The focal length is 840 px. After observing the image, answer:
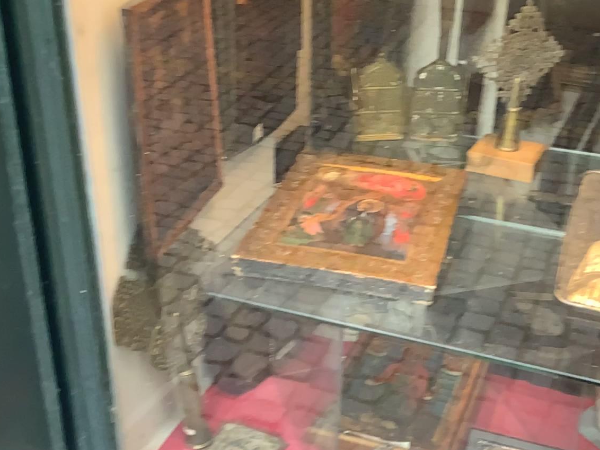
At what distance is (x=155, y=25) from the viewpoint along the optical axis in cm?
118

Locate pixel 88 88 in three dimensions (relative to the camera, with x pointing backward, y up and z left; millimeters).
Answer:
(-1101, 176, 272)

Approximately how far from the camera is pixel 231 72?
0.93 meters

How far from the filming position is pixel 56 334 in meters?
1.16

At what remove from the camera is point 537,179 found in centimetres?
87

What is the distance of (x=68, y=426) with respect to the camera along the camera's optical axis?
48.7 inches

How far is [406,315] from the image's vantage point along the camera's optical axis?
41.5 inches

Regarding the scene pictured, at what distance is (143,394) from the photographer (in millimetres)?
1445

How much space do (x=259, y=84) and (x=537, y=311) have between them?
0.44 meters

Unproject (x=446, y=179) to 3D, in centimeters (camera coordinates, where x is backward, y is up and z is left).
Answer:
(-94, 5, -16)

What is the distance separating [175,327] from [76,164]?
0.41 m

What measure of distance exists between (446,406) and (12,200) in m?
0.59

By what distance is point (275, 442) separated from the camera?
1434mm

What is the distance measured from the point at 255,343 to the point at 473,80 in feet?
2.36

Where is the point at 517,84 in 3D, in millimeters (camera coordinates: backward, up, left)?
(-832, 141, -219)

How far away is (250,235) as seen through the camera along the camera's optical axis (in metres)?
1.14
